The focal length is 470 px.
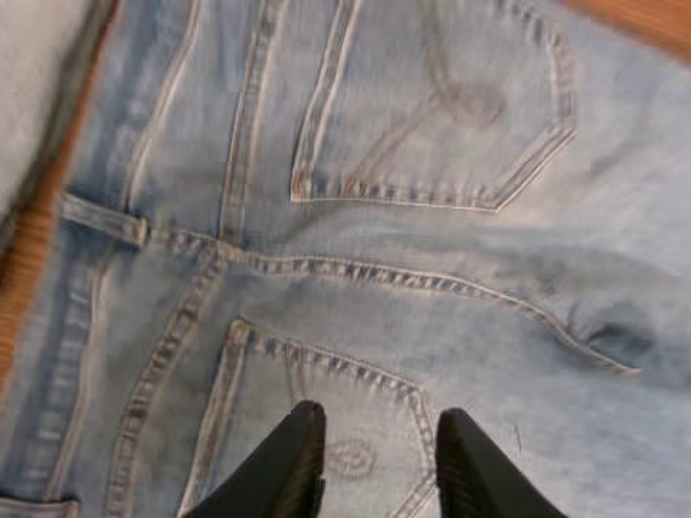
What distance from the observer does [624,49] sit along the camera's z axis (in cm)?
27.4

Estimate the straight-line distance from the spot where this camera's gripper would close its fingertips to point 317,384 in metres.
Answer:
0.189

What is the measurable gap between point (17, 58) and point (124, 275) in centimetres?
11.3

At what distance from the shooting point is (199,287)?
271 mm

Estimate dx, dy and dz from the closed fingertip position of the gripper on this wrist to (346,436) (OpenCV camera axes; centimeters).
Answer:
(-0.6, 7.2, 18.4)

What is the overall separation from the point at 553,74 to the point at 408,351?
19.0 centimetres

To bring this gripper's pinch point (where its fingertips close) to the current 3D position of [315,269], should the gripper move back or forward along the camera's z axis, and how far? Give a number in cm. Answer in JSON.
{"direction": "forward", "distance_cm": 17.9}

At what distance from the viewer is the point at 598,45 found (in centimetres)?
27.3

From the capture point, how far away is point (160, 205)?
0.875 feet

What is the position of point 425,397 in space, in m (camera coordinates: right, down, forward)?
(0.049, 0.085, 0.282)

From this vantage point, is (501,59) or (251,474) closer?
(251,474)

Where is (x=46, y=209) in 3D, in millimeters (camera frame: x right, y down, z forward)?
(-159, -27, 263)

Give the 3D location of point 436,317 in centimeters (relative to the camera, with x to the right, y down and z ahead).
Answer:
(5.6, 3.5, 27.9)

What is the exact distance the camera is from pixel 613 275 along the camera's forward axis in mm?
283

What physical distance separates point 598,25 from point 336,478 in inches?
12.51

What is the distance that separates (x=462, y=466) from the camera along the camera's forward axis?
0.071 metres

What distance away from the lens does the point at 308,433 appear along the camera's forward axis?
0.269ft

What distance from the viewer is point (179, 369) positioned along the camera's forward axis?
273 mm

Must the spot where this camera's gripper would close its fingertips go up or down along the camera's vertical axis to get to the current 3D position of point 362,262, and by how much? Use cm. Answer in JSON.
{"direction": "up", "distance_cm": 3.2}

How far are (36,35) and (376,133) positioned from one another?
16.5 centimetres

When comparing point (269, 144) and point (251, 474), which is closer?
point (251, 474)

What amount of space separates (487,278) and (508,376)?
0.209 ft

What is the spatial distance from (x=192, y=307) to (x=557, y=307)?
21.9 centimetres

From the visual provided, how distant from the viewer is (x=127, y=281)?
26.9 cm
